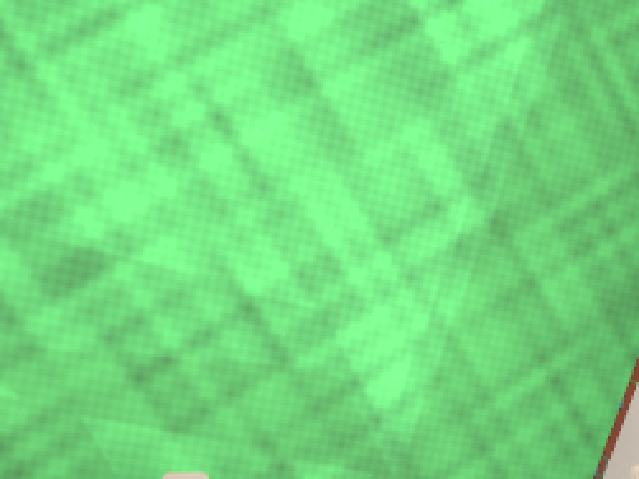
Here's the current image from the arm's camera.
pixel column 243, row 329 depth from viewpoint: 132 mm
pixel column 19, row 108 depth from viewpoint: 129 mm
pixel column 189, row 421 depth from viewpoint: 131 mm
